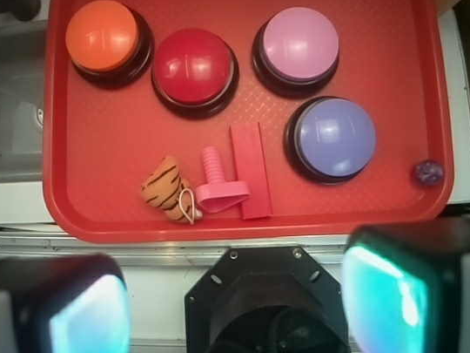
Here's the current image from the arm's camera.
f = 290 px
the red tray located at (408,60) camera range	29.3 centimeters.
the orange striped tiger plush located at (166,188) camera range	24.2 centimeters.
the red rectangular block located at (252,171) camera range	27.1 centimeters.
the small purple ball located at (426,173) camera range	27.6 centimeters.
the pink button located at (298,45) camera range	25.3 centimeters.
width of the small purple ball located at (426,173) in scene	2.8 centimeters.
